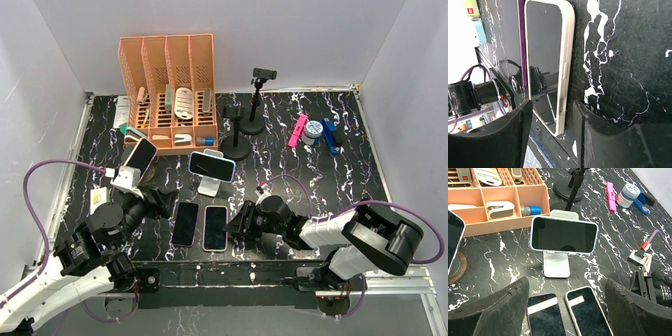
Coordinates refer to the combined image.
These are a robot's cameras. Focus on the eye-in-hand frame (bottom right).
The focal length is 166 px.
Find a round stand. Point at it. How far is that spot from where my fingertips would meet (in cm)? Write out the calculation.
Where the fingertips would meet: at (566, 281), depth ≈ 14.9 cm
Round stand: at (459, 268), depth ≈ 35.1 cm
Forward = object depth − fingertip depth = 35.1 − 14.9 = 20.2 cm
Right of the fingertips ≈ -23.2 cm
Down from the fingertips ≈ -0.3 cm
Straight-line distance = √(forward² + right² + down²) = √(20.2² + (-23.2)² + (-0.3)²) = 30.8 cm
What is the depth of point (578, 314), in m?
0.37
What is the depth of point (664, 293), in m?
0.32
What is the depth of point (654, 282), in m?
0.34
